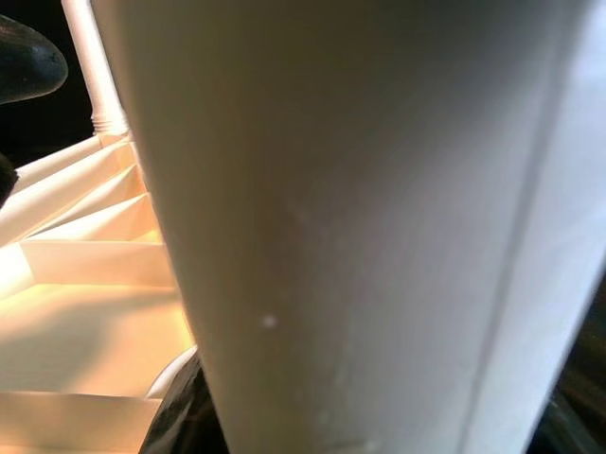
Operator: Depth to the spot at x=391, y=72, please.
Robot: Around 4.0 centimeters
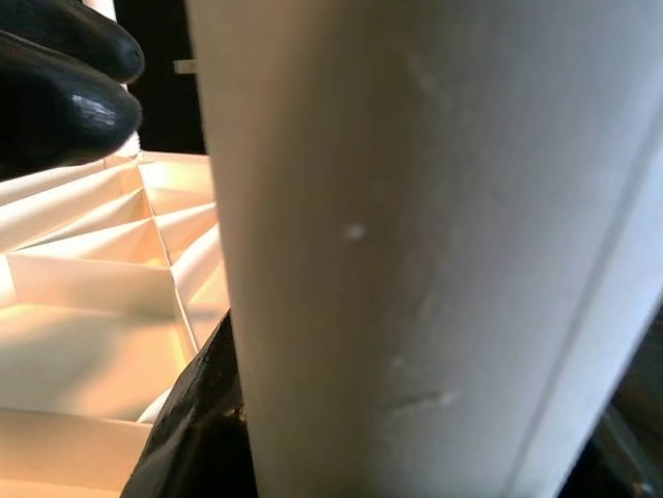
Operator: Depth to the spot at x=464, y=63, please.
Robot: Around 3.8 centimeters
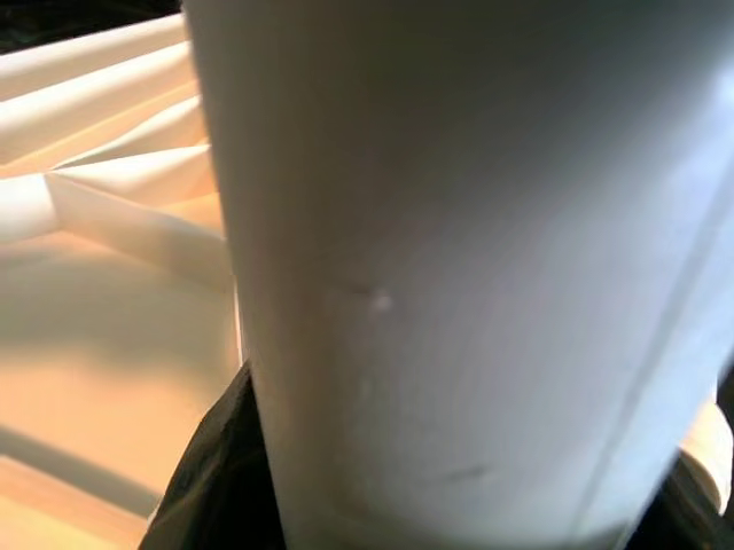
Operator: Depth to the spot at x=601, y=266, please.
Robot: Around 4.5 centimeters
